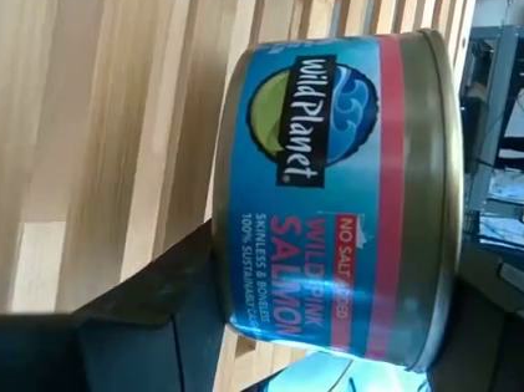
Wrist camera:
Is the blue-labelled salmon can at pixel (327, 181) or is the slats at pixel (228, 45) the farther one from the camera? the slats
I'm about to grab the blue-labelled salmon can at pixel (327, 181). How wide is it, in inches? 1.7 in
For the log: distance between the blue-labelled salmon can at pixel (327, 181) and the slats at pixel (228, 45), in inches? 3.0 in
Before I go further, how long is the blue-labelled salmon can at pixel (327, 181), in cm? 6.3 cm
